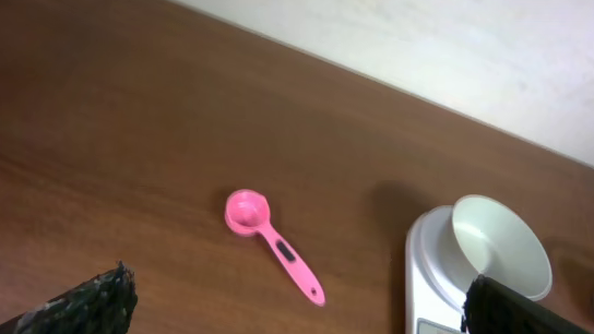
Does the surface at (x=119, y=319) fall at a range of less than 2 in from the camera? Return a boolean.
false
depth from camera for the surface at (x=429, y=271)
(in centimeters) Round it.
approx. 38 cm
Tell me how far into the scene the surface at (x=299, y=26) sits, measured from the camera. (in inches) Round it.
approx. 25 in
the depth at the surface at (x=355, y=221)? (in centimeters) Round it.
approx. 44 cm
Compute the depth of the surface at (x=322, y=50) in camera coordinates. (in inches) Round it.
approx. 26 in
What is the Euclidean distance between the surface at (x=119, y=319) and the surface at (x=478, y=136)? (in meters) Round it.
approx. 0.70 m
